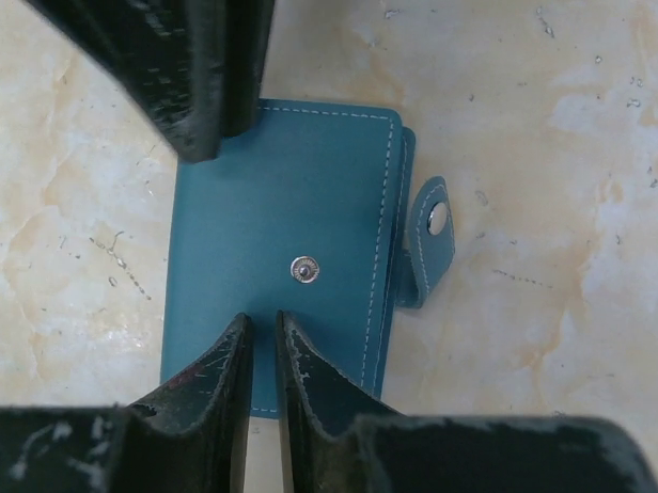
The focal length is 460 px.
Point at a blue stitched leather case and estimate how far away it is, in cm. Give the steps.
Position in the image: (299, 194)
Edges: (170, 251), (444, 271)
Span in pixels = sqrt((444 - 170)^2 + (271 - 251)^2) = 275 px
True span: about 9.1 cm
Depth = focal length * true span / span in pixels = 460 * 9.1 / 275 = 15.2 cm
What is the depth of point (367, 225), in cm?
14.6
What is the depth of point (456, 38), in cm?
15.8
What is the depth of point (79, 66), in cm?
16.8
